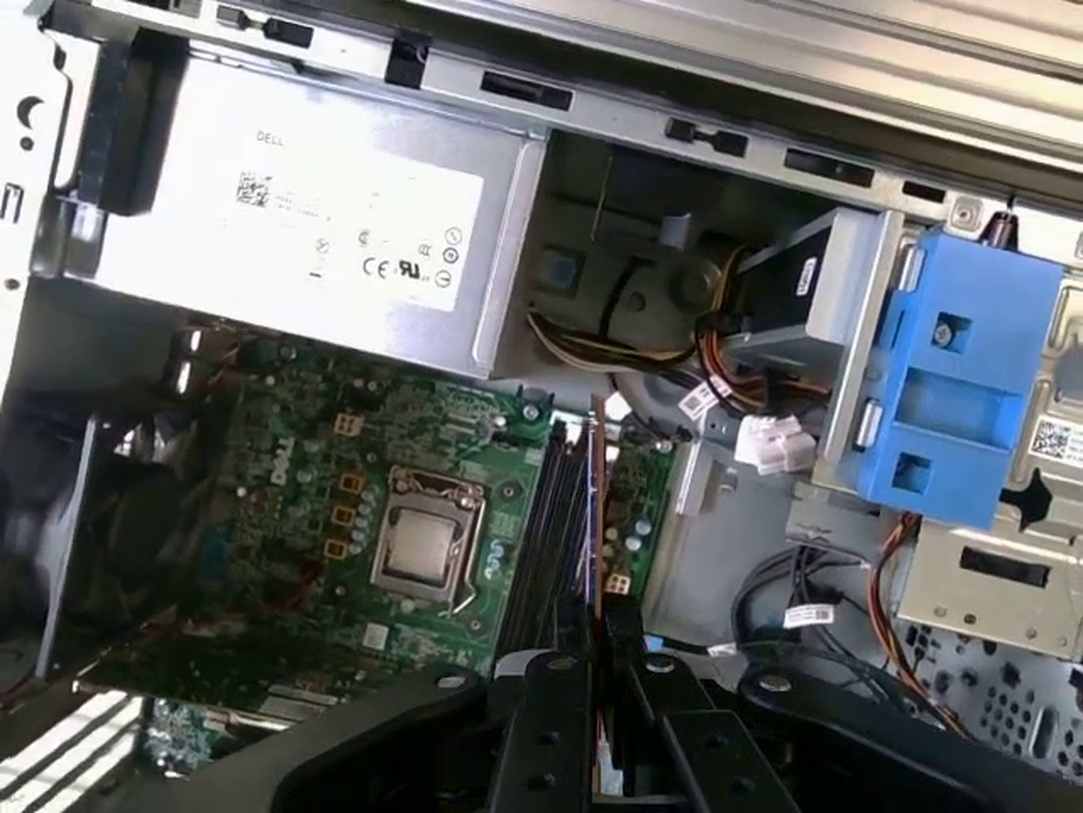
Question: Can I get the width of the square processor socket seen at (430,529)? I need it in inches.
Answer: Around 2.0 inches, I'd say.

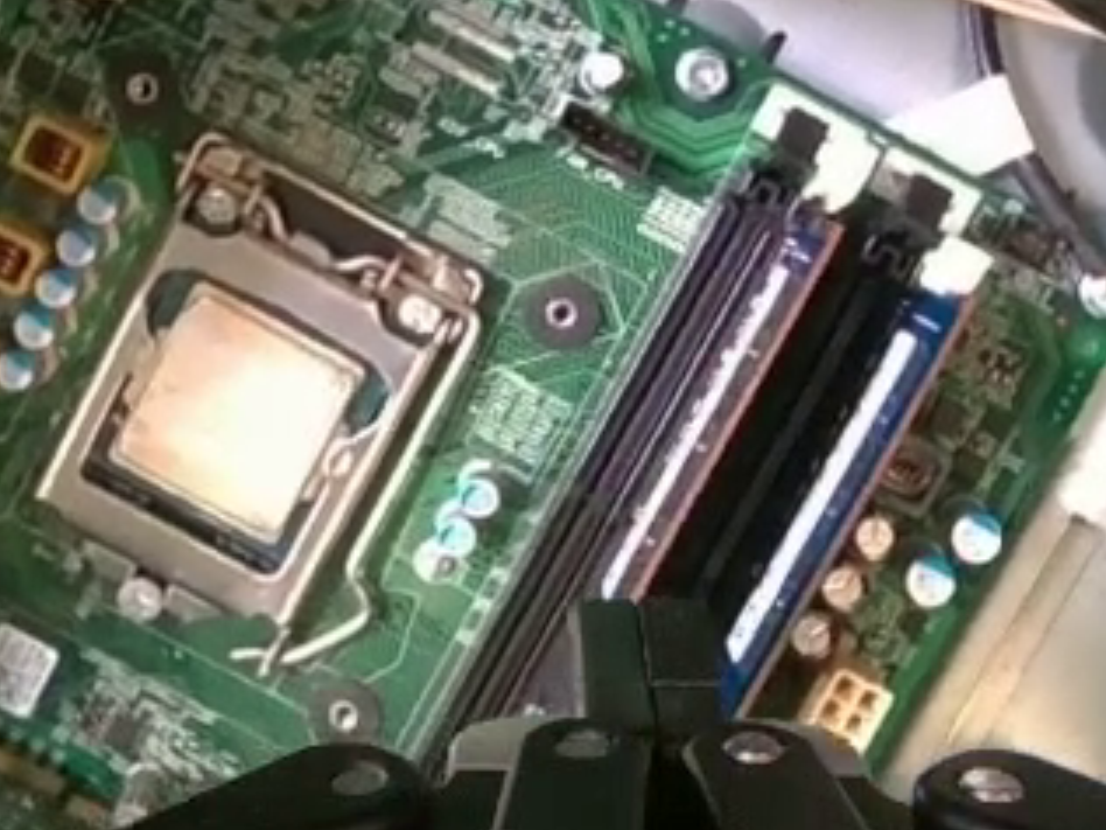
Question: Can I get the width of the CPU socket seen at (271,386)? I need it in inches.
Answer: Around 2.0 inches, I'd say.

